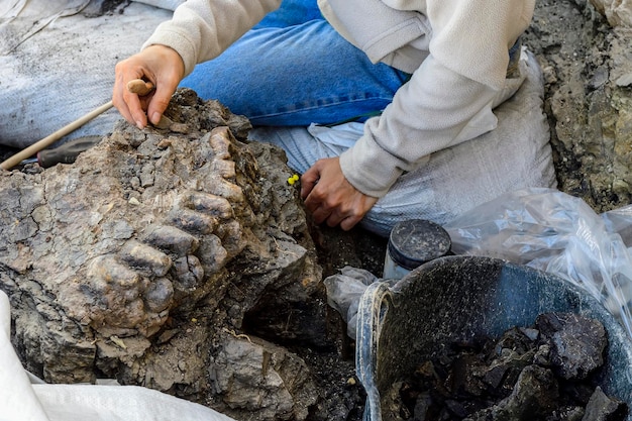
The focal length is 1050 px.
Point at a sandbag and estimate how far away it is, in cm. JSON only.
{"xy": [447, 166], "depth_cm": 155.2}
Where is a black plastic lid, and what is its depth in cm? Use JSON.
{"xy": [417, 242], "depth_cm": 140.0}
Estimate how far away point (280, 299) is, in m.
1.315
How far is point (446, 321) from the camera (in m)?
1.330
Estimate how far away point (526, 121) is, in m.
1.595
